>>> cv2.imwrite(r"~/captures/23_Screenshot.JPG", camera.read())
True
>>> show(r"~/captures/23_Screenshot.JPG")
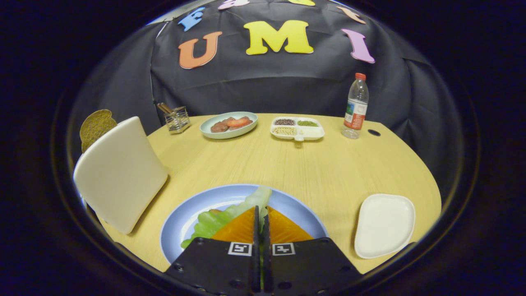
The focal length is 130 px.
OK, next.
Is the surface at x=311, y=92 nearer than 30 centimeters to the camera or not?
no
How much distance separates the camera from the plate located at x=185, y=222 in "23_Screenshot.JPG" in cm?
Roughly 13.3 centimeters.
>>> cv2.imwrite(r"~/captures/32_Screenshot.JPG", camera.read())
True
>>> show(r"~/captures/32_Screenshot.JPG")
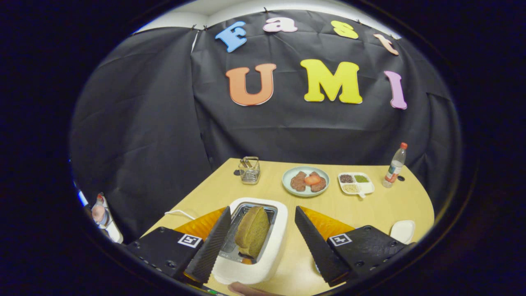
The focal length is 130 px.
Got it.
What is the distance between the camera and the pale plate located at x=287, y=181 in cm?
About 55.5 centimeters from the camera.
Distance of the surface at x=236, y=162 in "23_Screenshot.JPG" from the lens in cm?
29.3 centimeters, roughly.
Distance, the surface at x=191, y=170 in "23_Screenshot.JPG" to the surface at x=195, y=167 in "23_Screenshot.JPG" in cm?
Somewhere around 1.3 centimeters.
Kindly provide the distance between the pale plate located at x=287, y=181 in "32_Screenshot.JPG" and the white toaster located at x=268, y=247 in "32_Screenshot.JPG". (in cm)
41.6 centimeters
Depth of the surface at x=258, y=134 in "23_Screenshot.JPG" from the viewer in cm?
Estimated at 40.8 centimeters.
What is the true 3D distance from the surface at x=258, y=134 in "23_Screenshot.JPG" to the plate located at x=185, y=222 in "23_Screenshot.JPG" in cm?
It comes to 33.8 centimeters.
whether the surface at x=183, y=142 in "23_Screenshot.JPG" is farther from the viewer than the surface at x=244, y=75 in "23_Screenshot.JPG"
no
